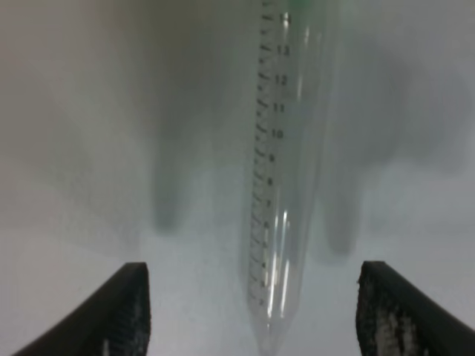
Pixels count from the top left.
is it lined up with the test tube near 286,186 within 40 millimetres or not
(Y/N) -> Y
